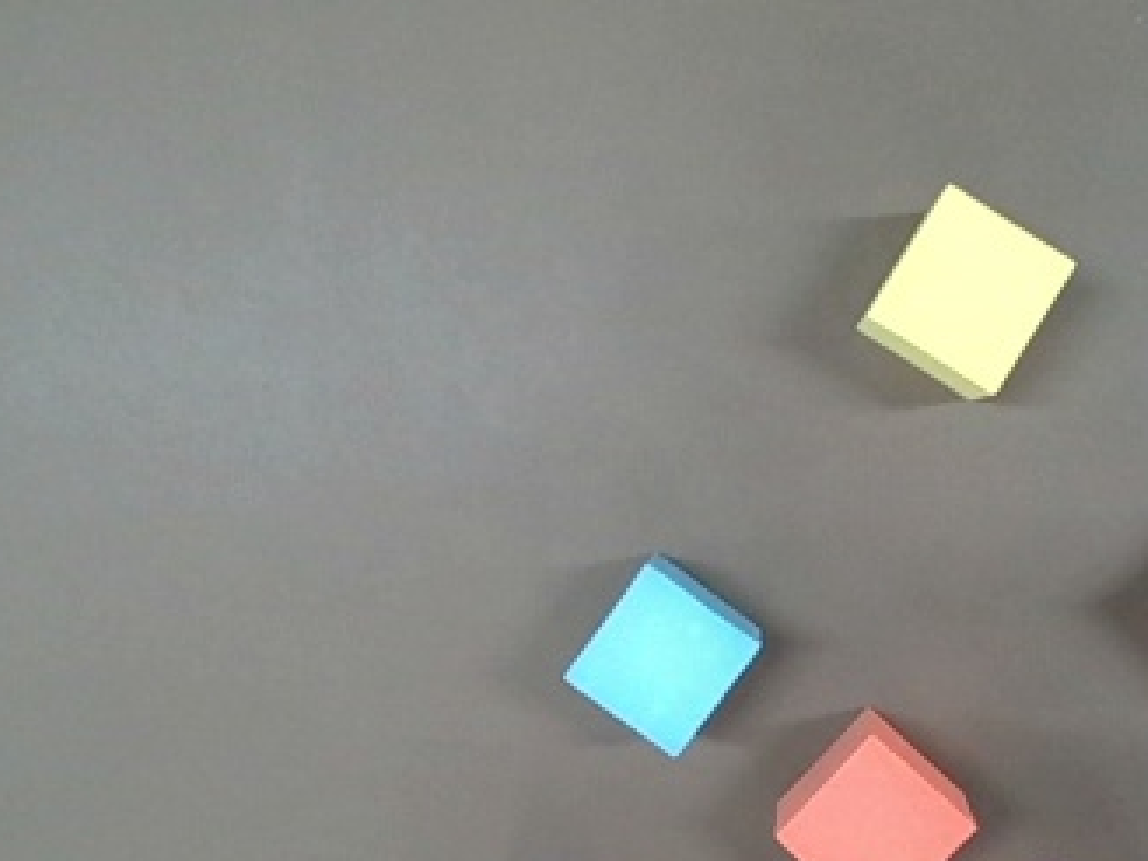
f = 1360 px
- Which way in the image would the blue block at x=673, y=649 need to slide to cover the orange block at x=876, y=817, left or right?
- right
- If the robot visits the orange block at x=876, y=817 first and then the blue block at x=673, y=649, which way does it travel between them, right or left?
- left
